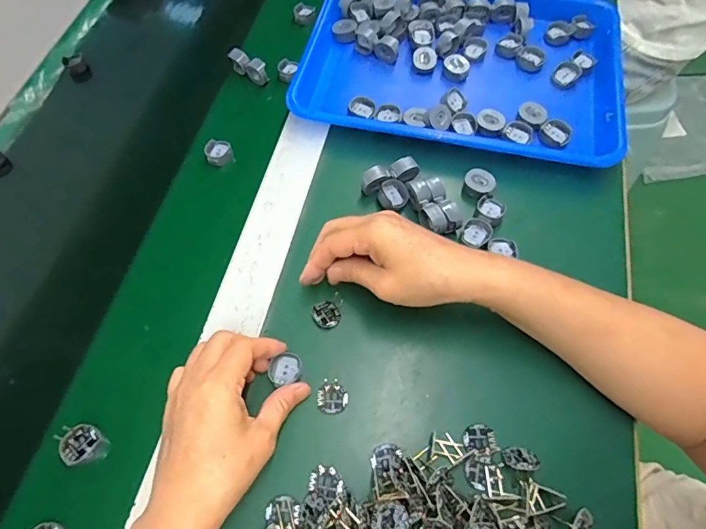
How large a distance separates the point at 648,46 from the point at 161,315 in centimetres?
82.5

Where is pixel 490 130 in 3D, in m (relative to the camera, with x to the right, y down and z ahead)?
(0.136, -0.134, 0.472)

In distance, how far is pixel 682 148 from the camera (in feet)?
4.464

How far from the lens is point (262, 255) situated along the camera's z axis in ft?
1.391

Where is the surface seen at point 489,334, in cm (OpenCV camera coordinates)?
(10.9, 5.6, 38.2)

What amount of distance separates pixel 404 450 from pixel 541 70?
1.382 feet

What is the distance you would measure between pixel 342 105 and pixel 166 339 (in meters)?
0.293

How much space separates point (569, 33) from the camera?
1.779ft

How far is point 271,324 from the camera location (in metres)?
0.390

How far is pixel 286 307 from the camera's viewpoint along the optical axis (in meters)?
0.396

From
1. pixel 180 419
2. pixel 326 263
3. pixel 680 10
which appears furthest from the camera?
pixel 680 10

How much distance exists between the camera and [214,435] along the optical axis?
0.292 meters

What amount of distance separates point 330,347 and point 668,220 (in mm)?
1275

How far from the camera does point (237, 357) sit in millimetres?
327

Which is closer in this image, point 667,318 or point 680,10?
point 667,318

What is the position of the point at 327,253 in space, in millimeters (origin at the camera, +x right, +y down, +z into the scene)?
(-21, -9, 367)

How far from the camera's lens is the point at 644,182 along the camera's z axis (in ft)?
4.343

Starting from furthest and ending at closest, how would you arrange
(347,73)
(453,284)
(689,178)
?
(689,178)
(347,73)
(453,284)

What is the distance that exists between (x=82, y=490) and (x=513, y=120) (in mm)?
505

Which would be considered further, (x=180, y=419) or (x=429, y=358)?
(x=429, y=358)

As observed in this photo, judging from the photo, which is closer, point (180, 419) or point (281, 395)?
point (180, 419)

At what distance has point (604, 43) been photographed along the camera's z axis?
521 millimetres

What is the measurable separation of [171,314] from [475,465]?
0.278 m
